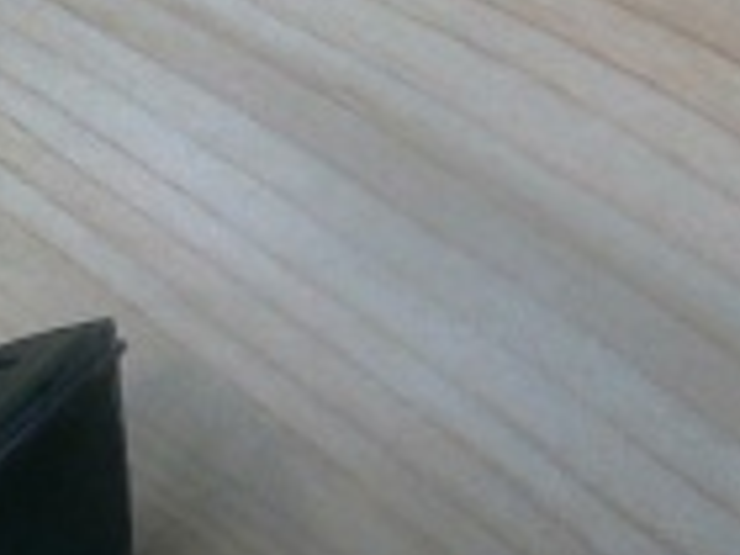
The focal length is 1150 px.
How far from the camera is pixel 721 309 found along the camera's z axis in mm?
112

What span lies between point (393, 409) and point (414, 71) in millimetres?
41

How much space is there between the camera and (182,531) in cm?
10.5

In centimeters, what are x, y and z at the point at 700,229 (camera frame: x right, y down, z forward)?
(3.4, -0.5, 11.7)

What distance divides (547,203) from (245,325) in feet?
0.110

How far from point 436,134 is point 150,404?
42 millimetres

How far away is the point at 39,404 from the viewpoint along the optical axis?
0.250ft

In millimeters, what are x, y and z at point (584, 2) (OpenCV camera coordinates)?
(25, -32, 134)

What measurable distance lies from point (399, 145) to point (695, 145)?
0.105 feet

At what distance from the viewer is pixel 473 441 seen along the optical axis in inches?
4.21

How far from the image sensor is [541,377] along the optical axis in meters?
0.110

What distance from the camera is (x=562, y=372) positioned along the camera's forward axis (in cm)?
11.0

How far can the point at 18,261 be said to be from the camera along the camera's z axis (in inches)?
4.75

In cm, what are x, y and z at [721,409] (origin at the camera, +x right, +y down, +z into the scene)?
(3.4, 1.3, 10.7)

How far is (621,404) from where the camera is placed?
0.354ft

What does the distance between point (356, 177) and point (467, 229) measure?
0.044 ft

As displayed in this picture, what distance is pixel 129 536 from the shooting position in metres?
0.103
